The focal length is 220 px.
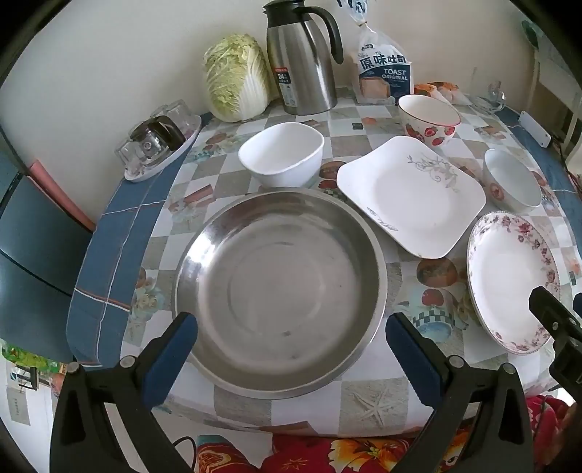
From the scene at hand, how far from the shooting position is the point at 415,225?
9.34 inches

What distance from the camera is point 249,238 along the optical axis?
0.288m

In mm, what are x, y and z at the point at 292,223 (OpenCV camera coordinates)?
(3, -34, 284)

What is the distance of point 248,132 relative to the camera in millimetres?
427

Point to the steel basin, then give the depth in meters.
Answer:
(280, 291), 0.244 meters

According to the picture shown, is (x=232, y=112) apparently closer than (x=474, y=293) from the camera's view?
No

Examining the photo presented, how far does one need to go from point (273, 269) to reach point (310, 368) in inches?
4.71

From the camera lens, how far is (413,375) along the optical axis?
71mm

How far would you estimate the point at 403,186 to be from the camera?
0.266 metres

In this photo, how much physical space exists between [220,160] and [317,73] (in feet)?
0.872

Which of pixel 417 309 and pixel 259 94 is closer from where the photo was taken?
pixel 417 309

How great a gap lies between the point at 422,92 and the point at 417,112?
0.118m

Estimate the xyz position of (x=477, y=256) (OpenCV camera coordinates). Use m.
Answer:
(0.221, 0.007, 0.194)

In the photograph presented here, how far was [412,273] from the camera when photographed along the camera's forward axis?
0.218 metres

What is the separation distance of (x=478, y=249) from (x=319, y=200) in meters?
0.208

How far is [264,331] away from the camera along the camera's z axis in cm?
22.6

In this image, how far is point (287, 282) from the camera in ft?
0.813

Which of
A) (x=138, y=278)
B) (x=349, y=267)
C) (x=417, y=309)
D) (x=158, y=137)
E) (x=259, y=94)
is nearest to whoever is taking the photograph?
(x=417, y=309)
